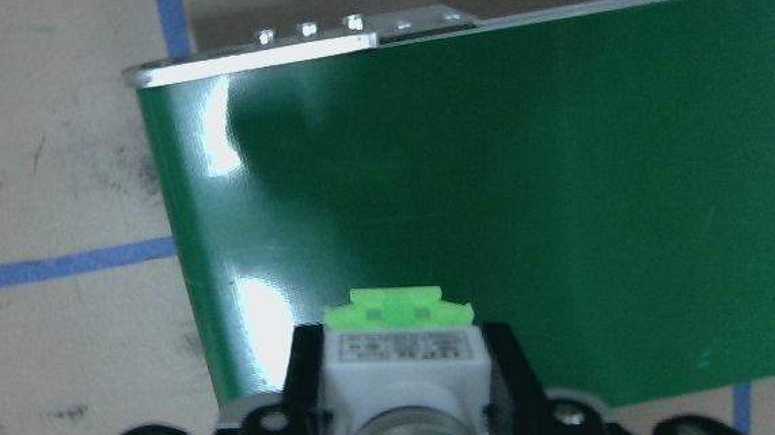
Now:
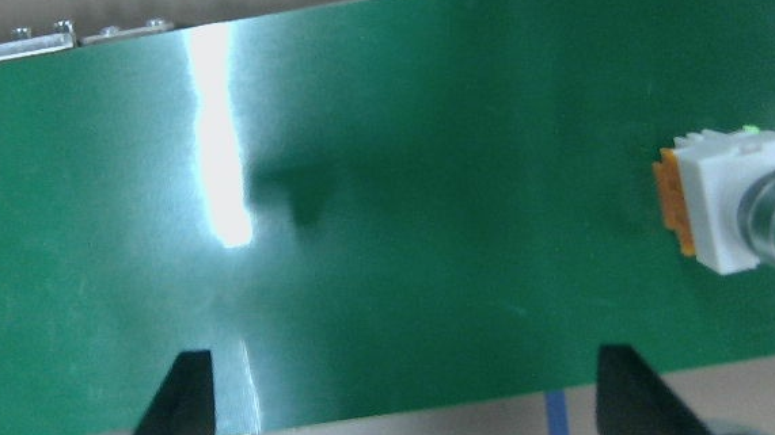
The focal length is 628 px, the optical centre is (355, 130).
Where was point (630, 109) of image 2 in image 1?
out of view
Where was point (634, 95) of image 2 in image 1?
out of view
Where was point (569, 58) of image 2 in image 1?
out of view
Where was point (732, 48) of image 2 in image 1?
out of view
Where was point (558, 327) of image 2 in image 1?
out of view
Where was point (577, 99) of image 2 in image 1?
out of view
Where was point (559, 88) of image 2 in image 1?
out of view
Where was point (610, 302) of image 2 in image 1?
out of view
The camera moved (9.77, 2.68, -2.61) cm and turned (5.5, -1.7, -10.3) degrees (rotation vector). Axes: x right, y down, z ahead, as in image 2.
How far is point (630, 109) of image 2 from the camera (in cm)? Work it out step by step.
In image 1: out of view, so can't triangulate
Depth by eye ≈ 22.4 cm
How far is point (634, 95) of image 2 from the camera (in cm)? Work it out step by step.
In image 1: out of view, so can't triangulate
Depth by eye ≈ 22.3 cm
